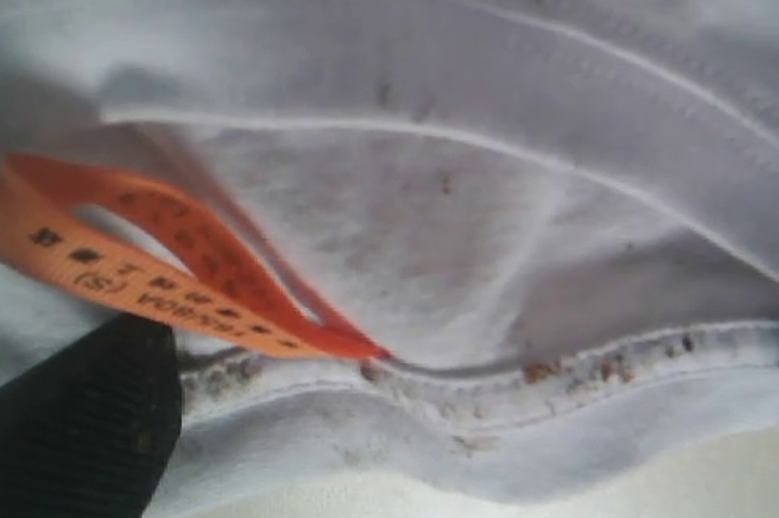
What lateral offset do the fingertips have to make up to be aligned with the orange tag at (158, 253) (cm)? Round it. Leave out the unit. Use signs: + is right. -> -4
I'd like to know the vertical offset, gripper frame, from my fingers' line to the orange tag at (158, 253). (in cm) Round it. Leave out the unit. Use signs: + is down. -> -3
